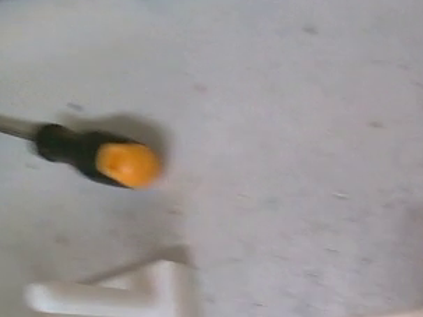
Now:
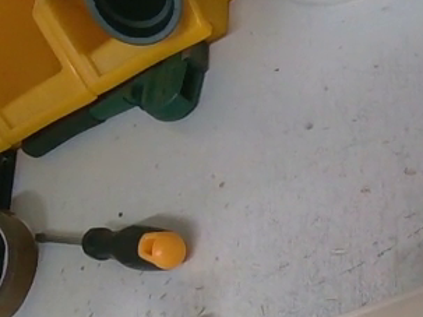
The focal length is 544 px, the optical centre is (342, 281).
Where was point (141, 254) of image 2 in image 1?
[104, 169]
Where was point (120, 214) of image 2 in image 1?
[75, 106]
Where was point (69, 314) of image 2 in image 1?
[18, 220]
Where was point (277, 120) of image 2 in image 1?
[270, 14]
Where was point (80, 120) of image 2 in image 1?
out of view
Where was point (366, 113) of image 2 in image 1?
[383, 24]
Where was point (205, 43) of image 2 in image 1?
out of view
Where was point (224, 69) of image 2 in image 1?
out of view
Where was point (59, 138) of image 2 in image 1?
out of view
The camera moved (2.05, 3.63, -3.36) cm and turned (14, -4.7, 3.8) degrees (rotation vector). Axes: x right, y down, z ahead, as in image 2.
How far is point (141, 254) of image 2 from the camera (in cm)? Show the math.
Match in image 1: (104, 169)
Lens distortion: small
Without the rotation = (104, 169) rotated by (-14, 4.7, -3.8) degrees = (157, 319)
Parallax in y = 319 - 254 = 65 px
Pixels from centre = 319 - 281 = 38 px
Depth = (focal length × move down - pixels from centre × move ahead) / parallax = (544 × 3.63 - 38 × (-3.36)) / 65 = (1974.72 - (-127.68)) / 65 = 2102.4 / 65 = 32.3 cm
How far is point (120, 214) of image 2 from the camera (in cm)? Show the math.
Match in image 1: (75, 106)
Lens distortion: small
Without the rotation = (75, 106) rotated by (-14, 4.7, -3.8) degrees = (132, 263)
Parallax in y = 263 - 214 = 49 px
Pixels from centre = 263 - 281 = -18 px
Depth = (focal length × move down - pixels from centre × move ahead) / parallax = (544 × 3.63 - (-18) × (-3.36)) / 49 = (1974.72 - 60.48) / 49 = 1914.24 / 49 = 39.1 cm
